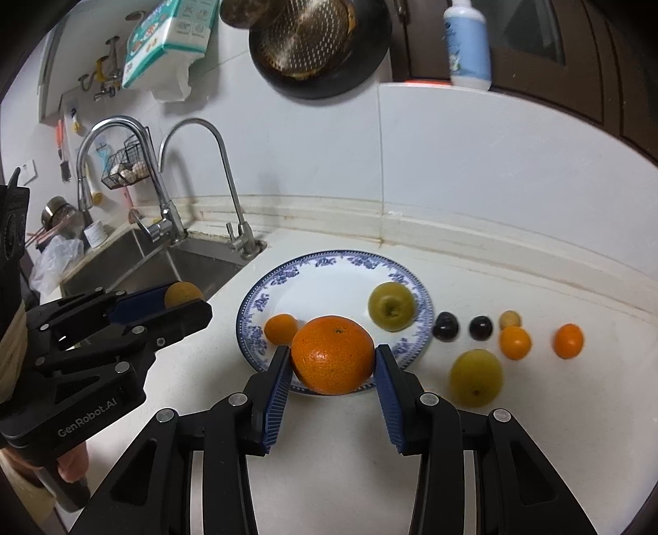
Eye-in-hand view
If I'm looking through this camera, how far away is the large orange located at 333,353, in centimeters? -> 10.8 cm
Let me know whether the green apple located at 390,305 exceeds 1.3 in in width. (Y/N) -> Y
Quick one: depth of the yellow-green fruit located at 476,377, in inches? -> 6.5 in
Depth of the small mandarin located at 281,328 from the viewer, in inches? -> 9.7 in
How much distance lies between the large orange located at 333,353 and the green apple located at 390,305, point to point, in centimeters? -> 14.2 cm
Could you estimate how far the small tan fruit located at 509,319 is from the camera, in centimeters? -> 22.3 cm
